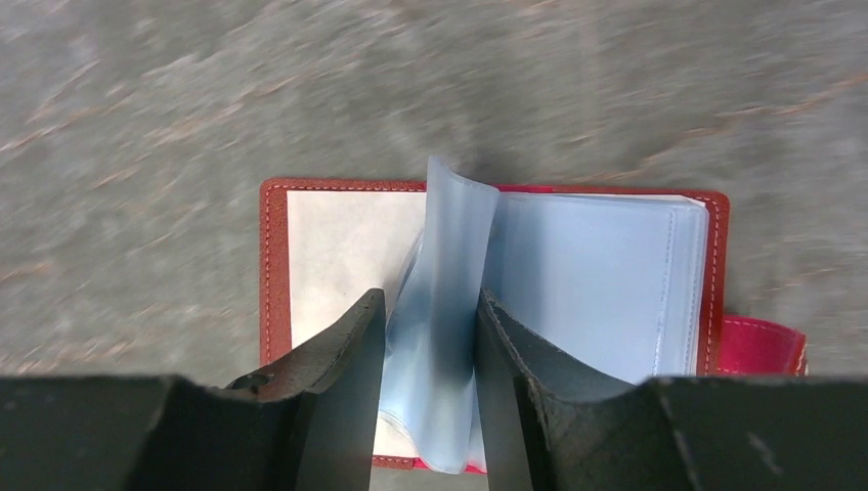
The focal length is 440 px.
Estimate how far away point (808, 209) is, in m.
0.145
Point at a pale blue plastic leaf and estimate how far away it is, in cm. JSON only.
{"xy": [447, 246], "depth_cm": 14.6}
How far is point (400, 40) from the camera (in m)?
0.153
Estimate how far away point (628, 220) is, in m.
0.147
